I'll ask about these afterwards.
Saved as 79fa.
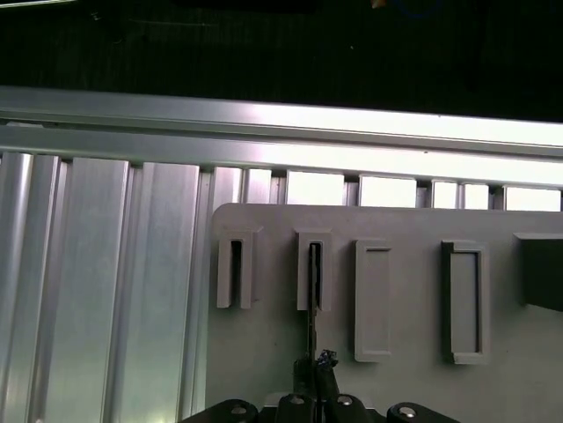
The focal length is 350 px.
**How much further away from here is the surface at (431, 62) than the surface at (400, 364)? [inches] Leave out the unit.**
32.0

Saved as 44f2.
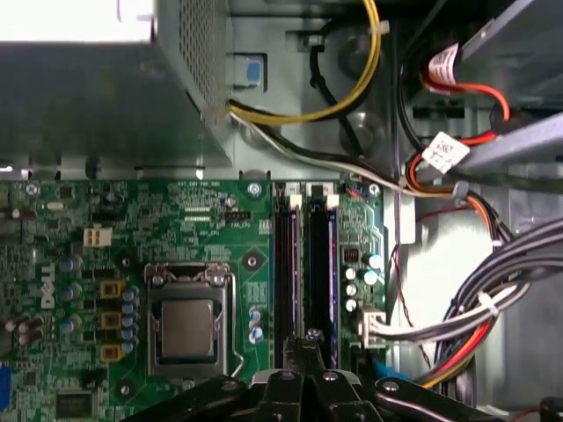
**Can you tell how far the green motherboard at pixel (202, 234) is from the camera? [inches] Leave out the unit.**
8.3

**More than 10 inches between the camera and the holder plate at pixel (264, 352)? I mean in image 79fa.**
no

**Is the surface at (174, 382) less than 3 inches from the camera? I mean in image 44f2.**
no

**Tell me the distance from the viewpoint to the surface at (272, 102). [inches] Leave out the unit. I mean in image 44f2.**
8.8

